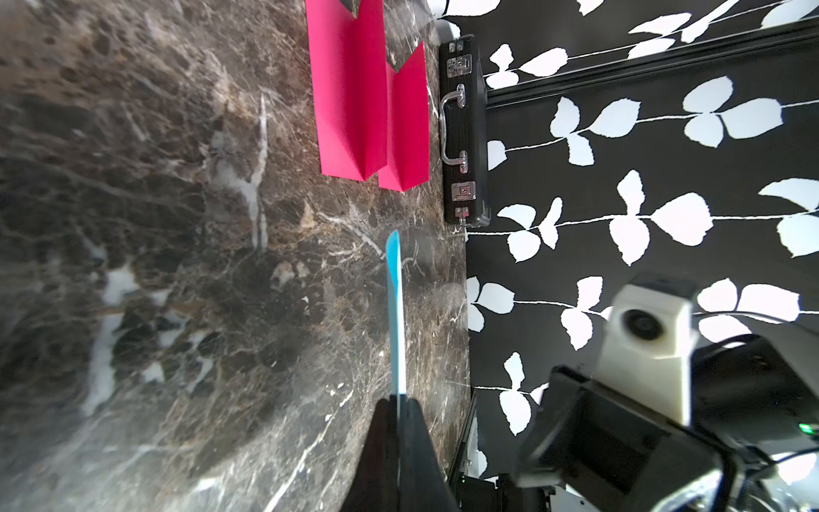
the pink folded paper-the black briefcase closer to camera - The pink folded paper
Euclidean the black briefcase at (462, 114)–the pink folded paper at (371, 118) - 33 centimetres
